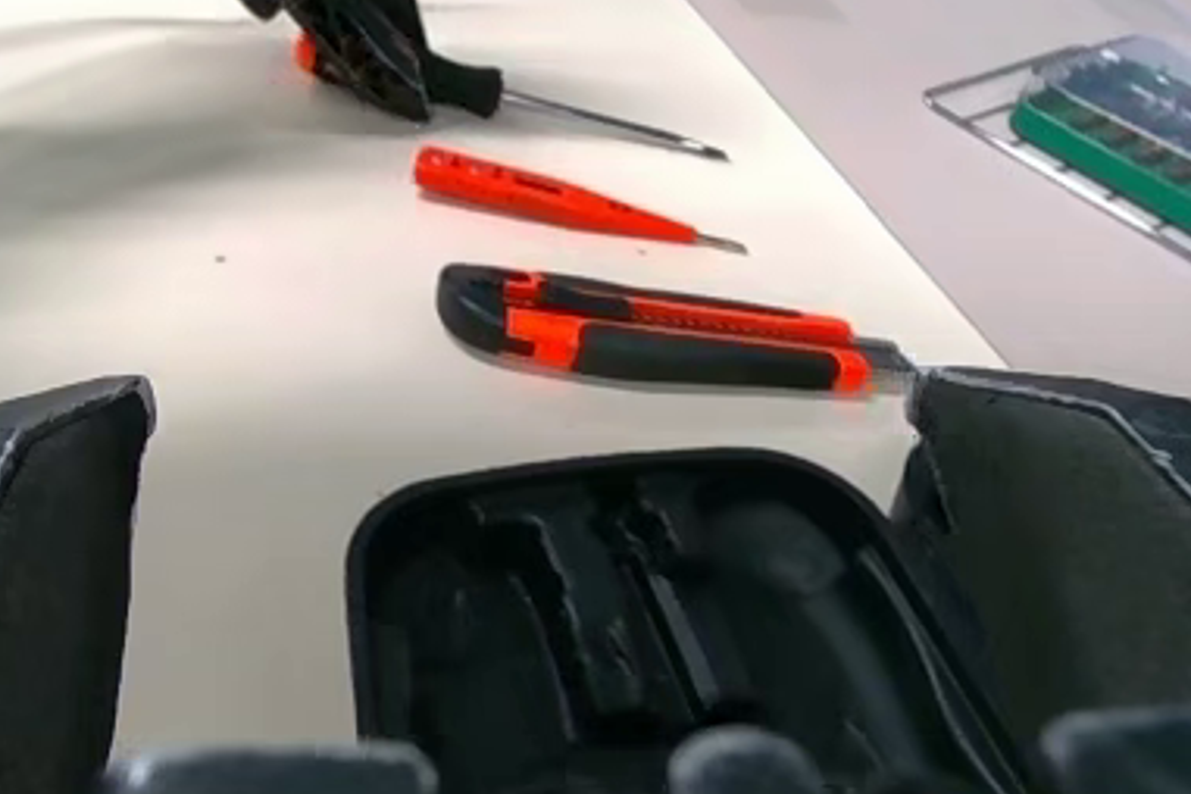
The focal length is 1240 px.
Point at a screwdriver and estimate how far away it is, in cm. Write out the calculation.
Pixel: (482, 182)
Opposite edges: (417, 166), (734, 252)
Span in pixels = √((734 - 417)² + (252 - 166)²) = 328 px
True span ≈ 11.6 cm
Distance from the camera = focal length × true span / span in pixels = 1240 × 11.6 / 328 = 43.9 cm
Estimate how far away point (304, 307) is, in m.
0.384
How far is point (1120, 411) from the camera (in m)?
0.075
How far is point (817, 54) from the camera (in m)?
0.586
